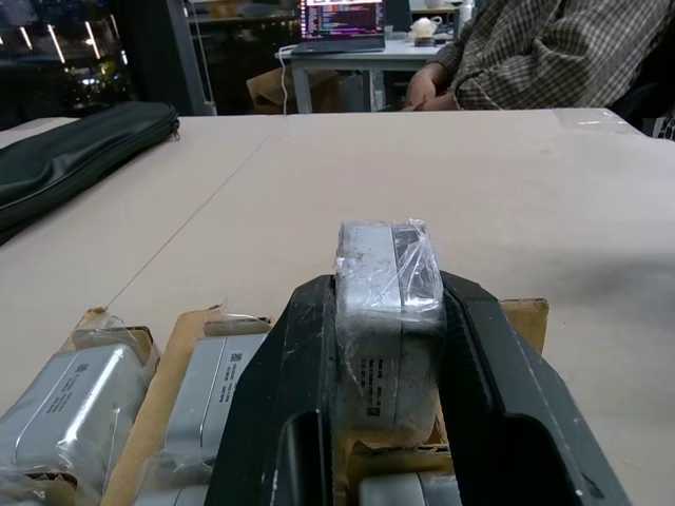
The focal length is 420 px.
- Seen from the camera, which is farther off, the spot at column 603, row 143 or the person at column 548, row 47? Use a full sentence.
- In terms of distance to the camera, between the spot at column 603, row 143 and the person at column 548, row 47 the larger belongs to the person at column 548, row 47.
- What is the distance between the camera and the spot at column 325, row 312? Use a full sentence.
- The depth of the spot at column 325, row 312 is 7.7cm.
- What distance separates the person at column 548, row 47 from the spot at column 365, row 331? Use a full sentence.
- The distance of the person at column 548, row 47 from the spot at column 365, row 331 is about 75.1cm.
